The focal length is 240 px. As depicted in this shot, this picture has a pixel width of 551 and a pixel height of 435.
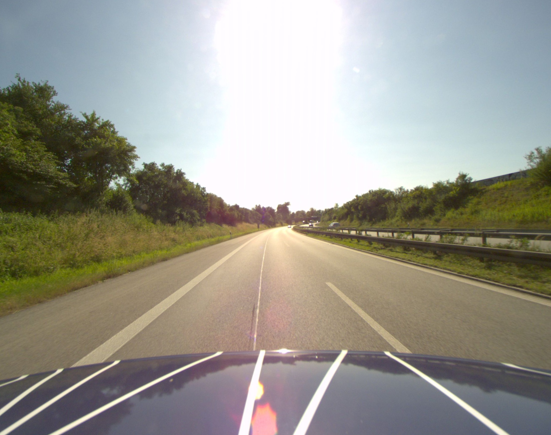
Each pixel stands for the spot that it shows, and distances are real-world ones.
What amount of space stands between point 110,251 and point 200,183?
30.6 m

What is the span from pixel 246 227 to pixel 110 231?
63986 millimetres

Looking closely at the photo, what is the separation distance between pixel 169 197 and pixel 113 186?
8.94 m

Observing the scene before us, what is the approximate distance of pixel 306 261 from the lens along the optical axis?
36.6 ft

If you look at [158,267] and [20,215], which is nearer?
[158,267]

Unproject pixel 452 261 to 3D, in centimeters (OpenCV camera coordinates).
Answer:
(594, 151, 849)

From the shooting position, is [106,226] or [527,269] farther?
[106,226]

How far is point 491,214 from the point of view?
27.6 meters

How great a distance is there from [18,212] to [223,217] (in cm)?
4822

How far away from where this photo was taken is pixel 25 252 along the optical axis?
8751 mm

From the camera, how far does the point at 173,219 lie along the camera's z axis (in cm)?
2856

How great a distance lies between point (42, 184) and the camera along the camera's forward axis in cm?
1257

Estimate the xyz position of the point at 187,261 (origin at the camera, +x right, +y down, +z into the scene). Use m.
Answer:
(-4.41, 2.19, 11.66)

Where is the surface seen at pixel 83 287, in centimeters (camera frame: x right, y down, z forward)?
(-550, 202, 653)

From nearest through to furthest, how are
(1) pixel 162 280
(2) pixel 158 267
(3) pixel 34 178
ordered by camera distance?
(1) pixel 162 280, (2) pixel 158 267, (3) pixel 34 178

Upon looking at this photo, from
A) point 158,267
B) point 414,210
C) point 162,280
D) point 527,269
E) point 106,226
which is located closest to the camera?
point 527,269

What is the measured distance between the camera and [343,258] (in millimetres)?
11991

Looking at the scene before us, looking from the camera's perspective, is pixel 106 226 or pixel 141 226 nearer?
pixel 106 226

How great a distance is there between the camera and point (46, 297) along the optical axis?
535 centimetres

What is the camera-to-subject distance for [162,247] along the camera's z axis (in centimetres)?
1810

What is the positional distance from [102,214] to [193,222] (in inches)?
666

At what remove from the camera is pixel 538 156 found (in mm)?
27982

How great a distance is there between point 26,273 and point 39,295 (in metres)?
3.97
